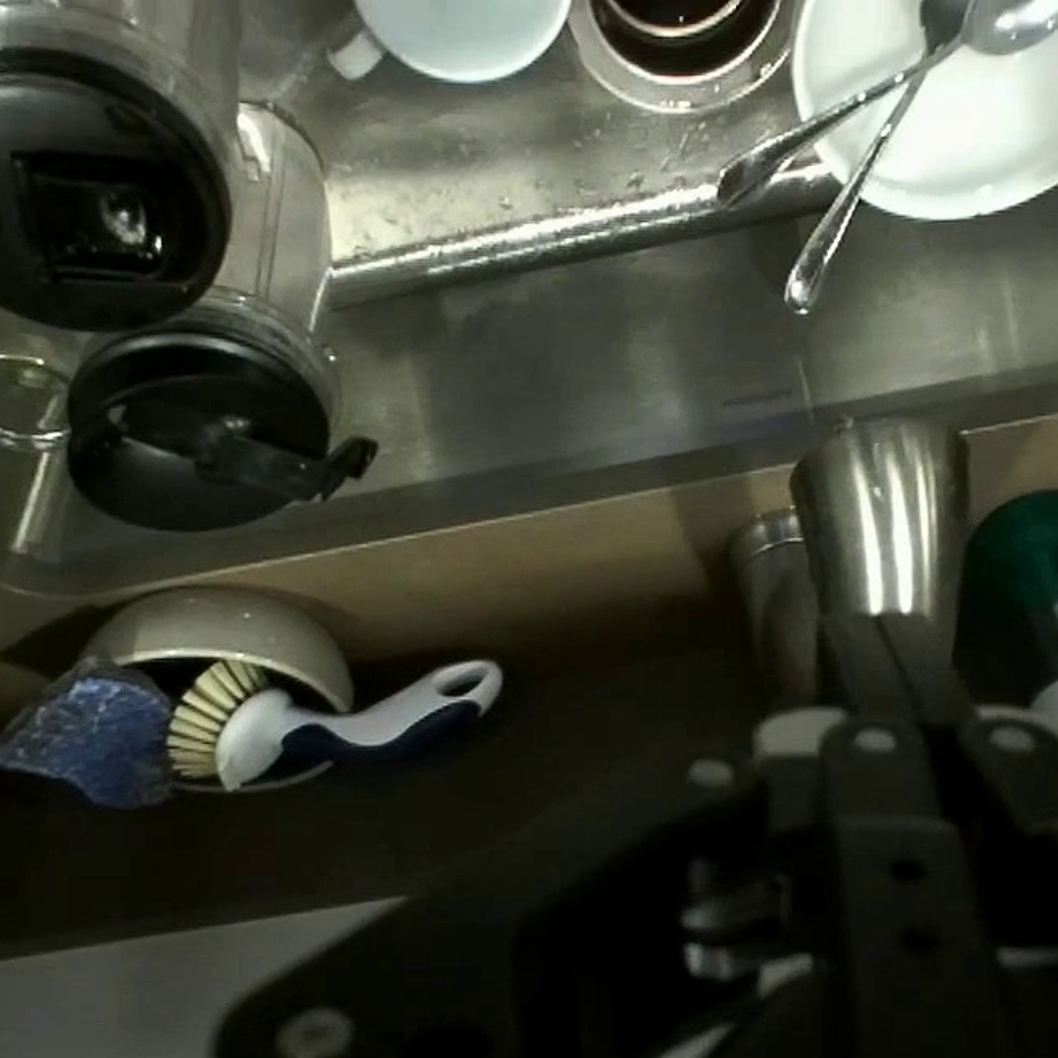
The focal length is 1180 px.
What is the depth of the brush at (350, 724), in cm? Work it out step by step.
True size ≈ 13.6 cm
Edge pixels: (169, 724), (467, 724)
Size in pixels = 467 - 169 = 298 px
Distance = focal length * true size / size in pixels = 1180 * 13.6 / 298 = 53.9 cm
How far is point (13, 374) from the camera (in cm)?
50.1
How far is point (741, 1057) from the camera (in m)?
0.087
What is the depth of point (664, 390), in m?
0.595
